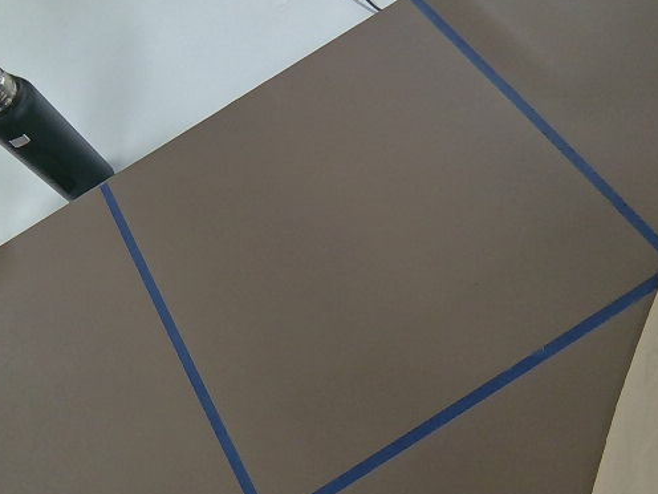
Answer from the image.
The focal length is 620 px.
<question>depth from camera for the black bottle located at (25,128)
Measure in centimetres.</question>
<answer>62.2 centimetres</answer>
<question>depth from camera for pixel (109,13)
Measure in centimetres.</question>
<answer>92.9 centimetres</answer>
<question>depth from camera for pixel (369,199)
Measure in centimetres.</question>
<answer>60.1 centimetres</answer>
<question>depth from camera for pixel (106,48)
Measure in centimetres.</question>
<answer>90.0 centimetres</answer>
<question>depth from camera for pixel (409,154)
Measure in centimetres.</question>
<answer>61.3 centimetres</answer>
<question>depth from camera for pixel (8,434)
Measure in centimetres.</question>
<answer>56.7 centimetres</answer>
